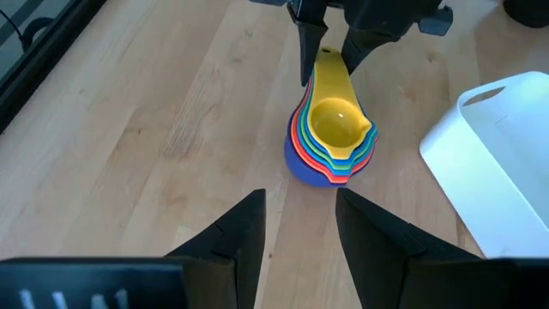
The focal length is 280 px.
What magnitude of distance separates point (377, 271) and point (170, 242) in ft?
0.763

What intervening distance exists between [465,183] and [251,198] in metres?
0.268

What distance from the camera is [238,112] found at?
330mm

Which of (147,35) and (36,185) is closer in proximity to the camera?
(36,185)

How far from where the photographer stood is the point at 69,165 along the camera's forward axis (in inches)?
11.08

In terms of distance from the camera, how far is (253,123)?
0.325 metres

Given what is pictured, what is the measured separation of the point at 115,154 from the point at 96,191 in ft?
0.140

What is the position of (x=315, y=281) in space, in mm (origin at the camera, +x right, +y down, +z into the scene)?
(36, 116, 260)

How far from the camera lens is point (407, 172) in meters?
0.319

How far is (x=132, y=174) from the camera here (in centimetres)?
28.4

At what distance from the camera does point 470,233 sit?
29.1cm

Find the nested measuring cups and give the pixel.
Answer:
(331,136)

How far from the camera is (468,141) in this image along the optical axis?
254 millimetres

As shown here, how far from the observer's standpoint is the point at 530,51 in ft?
1.424

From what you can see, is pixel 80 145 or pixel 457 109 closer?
pixel 457 109

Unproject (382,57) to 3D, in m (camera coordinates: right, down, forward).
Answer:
(0.150, -0.143, 0.394)

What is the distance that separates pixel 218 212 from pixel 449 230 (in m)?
0.245

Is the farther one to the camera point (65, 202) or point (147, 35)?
point (147, 35)
